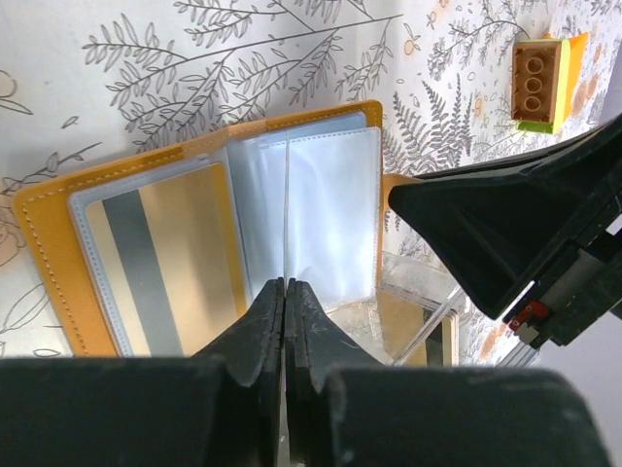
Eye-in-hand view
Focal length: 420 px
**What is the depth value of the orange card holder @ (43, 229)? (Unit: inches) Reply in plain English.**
The distance between the lens and the orange card holder @ (43, 229) is 5.2 inches.

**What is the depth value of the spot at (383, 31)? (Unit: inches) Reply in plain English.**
The distance between the lens and the spot at (383, 31) is 8.8 inches.

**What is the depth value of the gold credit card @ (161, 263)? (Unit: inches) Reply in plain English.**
The distance between the lens and the gold credit card @ (161, 263) is 6.4 inches.

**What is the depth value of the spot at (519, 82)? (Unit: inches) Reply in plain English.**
The distance between the lens and the spot at (519, 82) is 13.9 inches.

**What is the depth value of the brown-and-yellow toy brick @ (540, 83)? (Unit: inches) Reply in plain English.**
The distance between the lens and the brown-and-yellow toy brick @ (540, 83) is 13.4 inches.

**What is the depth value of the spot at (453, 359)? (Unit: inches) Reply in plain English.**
The distance between the lens and the spot at (453, 359) is 11.2 inches.

